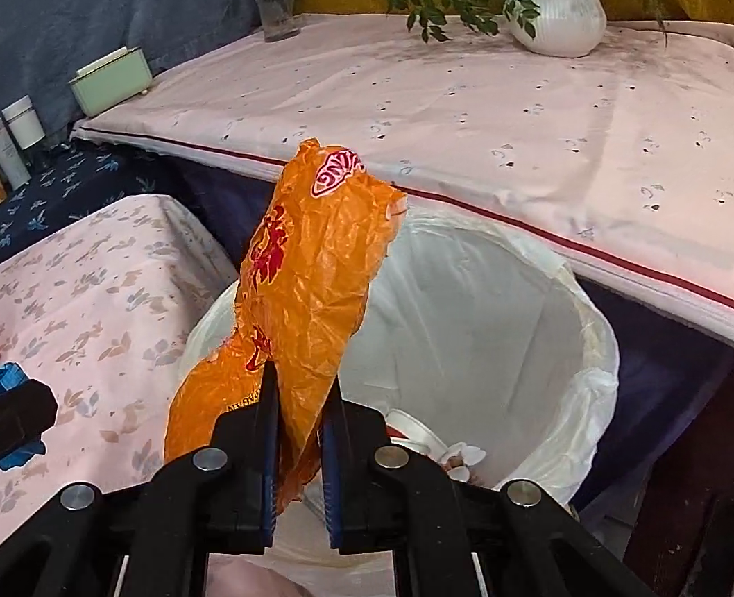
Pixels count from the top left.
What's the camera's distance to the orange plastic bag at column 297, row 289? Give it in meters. ~0.096 meters
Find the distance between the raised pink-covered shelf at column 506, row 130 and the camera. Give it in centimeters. ~35.6 centimeters
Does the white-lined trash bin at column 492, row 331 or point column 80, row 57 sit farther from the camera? point column 80, row 57
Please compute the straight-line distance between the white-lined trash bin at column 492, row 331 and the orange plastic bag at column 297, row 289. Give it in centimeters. ~26.9 centimeters
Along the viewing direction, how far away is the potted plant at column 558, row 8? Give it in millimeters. ~445 millimeters
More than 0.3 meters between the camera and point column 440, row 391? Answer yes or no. yes
